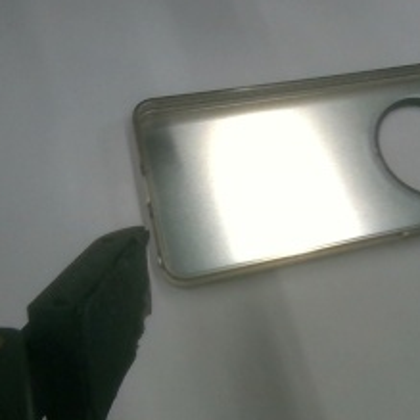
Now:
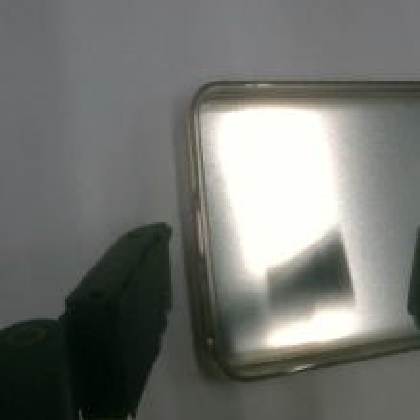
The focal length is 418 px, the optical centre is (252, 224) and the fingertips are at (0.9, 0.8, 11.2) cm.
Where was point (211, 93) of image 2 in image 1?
[146, 108]
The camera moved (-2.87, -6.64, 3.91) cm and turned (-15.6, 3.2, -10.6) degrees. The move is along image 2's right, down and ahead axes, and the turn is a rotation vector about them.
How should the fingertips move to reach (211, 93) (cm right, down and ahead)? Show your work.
Match in image 1: (146, 108)
Lens distortion: small
Corrected for the turn = (146, 108) rotated by (15.6, -3.2, 10.6) degrees = (143, -55)
Parallax in y = -55 - 93 = -148 px
Pixels from centre = -55 - 224 = -279 px
Depth = (focal length * move down - pixels from centre * move ahead) / parallax = (418 * (-6.64) - (-279) * 3.91) / (-148) = (-2775.52 - (-1090.89)) / (-148) = -1684.63 / (-148) = 11.4 cm
Right of the camera = (x - centre x) * depth / focal length = (211 - 252) * 11.4 / 418 = -1.1 cm
Down from the camera = (y - centre y) * depth / focal length = (93 - 224) * 11.4 / 418 = -3.6 cm
From the fingertips = (right, down, depth) - fingertips = (-1.1, -3.6, 11.4) - (0.9, 0.8, 11.2) = (-2.0, -4.4, 0.2) cm
If I closed now, would that point be between the fingertips? no
